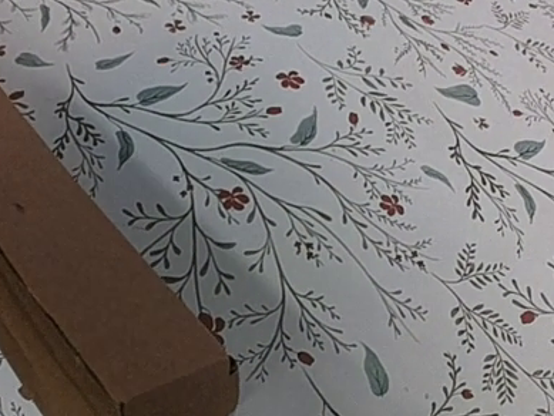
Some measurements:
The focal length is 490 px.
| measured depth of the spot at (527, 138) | 31.0 centimetres |
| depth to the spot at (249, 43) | 32.1 centimetres |
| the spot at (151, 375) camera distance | 10.6 centimetres |
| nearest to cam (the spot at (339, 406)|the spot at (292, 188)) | the spot at (339, 406) |
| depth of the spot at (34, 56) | 30.1 centimetres |
